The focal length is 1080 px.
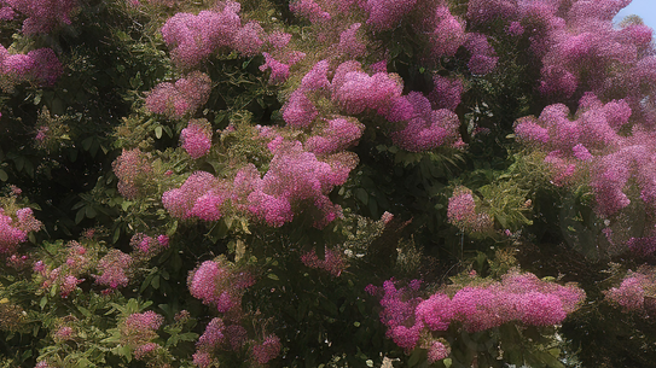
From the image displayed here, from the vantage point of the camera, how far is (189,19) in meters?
7.45

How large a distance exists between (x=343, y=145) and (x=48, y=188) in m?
2.52

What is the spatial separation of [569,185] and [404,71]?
1.44 metres

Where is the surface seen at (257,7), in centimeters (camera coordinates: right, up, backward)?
(-53, 132, -822)

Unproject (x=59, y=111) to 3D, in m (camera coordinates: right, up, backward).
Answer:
(-1.87, 0.51, -7.49)

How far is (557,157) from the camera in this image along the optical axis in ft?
24.4

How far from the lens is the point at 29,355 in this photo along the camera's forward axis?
6.83 meters

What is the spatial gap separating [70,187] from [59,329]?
1716 millimetres

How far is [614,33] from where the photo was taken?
8.55 meters

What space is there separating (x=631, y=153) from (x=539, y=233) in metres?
1.03

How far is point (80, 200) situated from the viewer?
7948 mm

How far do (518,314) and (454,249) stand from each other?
3.45ft

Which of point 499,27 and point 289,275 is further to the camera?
point 499,27

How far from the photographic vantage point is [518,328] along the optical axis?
6.83 m

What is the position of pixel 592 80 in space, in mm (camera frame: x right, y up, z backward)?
(1972, 769, -8392)

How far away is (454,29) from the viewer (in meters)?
7.69

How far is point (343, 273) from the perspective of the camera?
23.4 ft

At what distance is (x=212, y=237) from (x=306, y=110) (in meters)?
1.03

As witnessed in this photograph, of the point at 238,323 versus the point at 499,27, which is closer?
the point at 238,323

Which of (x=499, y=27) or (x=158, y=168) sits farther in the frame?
(x=499, y=27)

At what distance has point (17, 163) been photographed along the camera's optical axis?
7.47 metres
